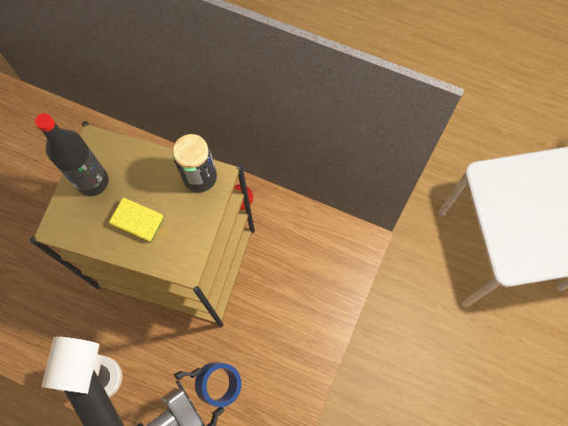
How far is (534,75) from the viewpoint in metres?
2.798

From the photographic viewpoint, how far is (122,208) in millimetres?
1399

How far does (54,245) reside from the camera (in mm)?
1400

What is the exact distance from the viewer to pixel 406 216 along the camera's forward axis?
8.515 ft

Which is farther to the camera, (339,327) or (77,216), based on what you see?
(339,327)

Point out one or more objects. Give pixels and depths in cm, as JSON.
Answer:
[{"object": "jar", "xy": [194, 162], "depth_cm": 129.4}]

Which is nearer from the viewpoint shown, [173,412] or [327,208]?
[173,412]

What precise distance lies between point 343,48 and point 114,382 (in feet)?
3.553

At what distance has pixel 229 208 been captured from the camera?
1.593 m

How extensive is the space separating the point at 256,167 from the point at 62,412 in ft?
3.859

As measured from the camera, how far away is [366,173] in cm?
210.2

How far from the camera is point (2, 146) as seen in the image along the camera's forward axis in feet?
6.647

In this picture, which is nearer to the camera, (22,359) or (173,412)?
(173,412)

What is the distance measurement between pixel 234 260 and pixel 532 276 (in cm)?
96.4

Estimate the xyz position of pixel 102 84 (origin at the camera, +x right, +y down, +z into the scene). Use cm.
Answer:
(-68.1, -48.1, 237.9)

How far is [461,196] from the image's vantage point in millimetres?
2621

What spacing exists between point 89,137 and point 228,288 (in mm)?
618

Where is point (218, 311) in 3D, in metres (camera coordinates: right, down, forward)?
(-0.188, 0.286, 1.831)
